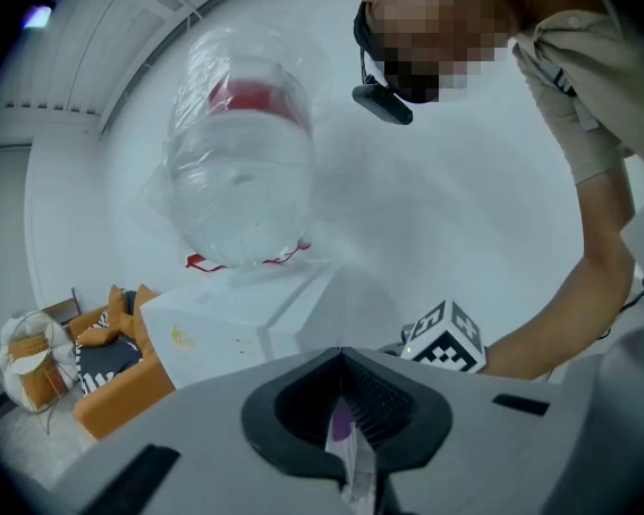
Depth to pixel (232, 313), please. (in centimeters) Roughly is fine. 15 centimeters
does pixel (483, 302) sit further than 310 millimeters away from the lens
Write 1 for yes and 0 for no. 1
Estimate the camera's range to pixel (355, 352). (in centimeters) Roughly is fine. 10 centimeters
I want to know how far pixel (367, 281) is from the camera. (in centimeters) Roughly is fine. 47 centimeters
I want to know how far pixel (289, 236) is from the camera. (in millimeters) 263 millimeters
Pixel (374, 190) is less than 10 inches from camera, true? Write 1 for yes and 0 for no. 0
